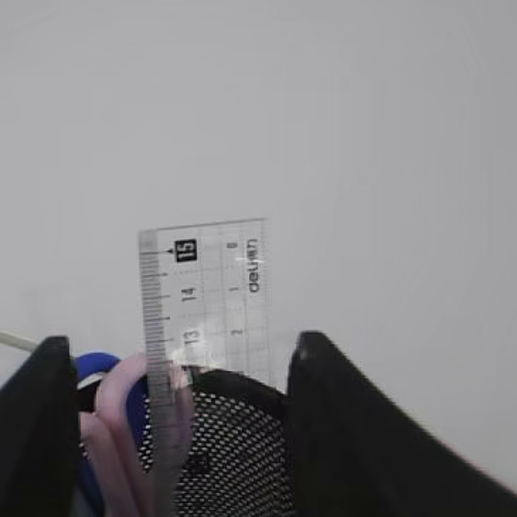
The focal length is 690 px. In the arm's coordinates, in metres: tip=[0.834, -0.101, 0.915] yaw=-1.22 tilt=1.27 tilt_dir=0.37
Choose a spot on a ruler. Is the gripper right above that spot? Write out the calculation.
Ruler: at (201, 271)
Going straight down, the gripper lands at: (187, 465)
Offset right in the image ≈ 0.005 m
Offset up in the image ≈ 0.029 m
Image right, in the arm's axes = (cos(yaw), sin(yaw)) = (cos(-1.22), sin(-1.22)) = (0.344, -0.939)
Image up, in the arm's axes = (-sin(yaw), cos(yaw)) = (0.939, 0.344)
Move = offset right × image right + offset up × image up = 0.005 × (0.344, -0.939) + 0.029 × (0.939, 0.344) = (0.029, 0.005) m
New position = tip + move = (0.834, -0.101) + (0.029, 0.005) = (0.863, -0.096) m
Length of the move = √(0.029² + 0.005²) = 0.029 m
Lined up (within 0.02 m)? 0.029 ≥ 0.02, so no
